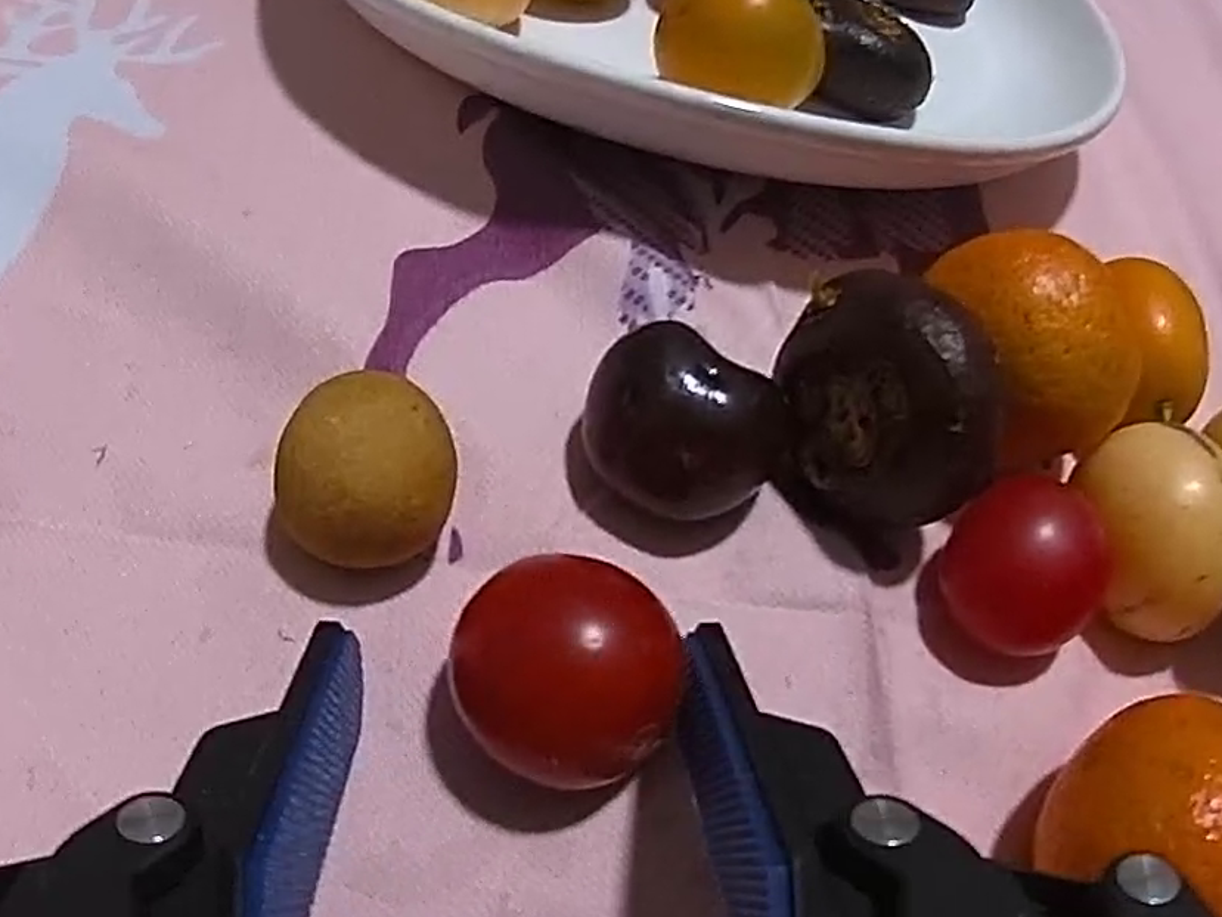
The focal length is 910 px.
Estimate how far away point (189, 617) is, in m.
0.128
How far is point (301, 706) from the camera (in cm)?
9.8
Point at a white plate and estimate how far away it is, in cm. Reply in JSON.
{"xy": [1027, 77], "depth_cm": 23.3}
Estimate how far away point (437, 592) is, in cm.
13.6
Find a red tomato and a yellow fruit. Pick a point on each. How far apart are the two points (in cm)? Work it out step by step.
Red tomato: at (1027, 563), depth ≈ 12.3 cm
Yellow fruit: at (363, 449), depth ≈ 12.4 cm
Offset across the image ≈ 10.1 cm
Depth offset = 12.4 - 12.3 = 0.1 cm
Total distance = sqrt(offset across the image^2 + depth offset^2) = sqrt(10.1^2 + 0.1^2) = 10.1 cm
